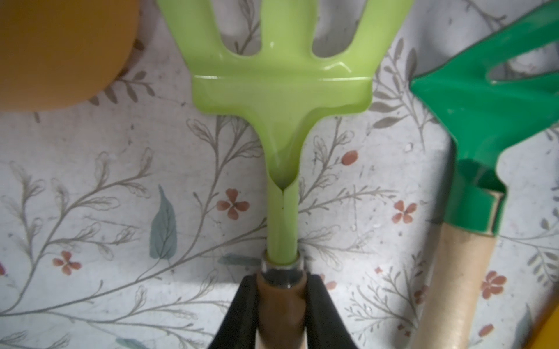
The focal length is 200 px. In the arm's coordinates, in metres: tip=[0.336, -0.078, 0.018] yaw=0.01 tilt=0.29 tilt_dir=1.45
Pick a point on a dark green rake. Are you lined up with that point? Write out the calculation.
Dark green rake: at (484, 90)
Where the gripper would land: (278, 285)
Offset right in the picture ≈ 0.082 m
Offset up in the picture ≈ 0.083 m
Picture right, in the arm's axes = (cos(yaw), sin(yaw)) = (cos(0.01), sin(0.01)) = (1.000, 0.010)
Picture up, in the arm's axes = (-sin(yaw), cos(yaw)) = (-0.010, 1.000)
Move = offset right · picture right + offset up · picture up = 0.082 · (1.000, 0.010) + 0.083 · (-0.010, 1.000) = (0.081, 0.084) m
Target = tip + move = (0.336, -0.078) + (0.081, 0.084) = (0.417, 0.006) m
Distance to move = √(0.081² + 0.084²) = 0.117 m
Lined up (within 0.02 m)? 0.117 ≥ 0.02, so no
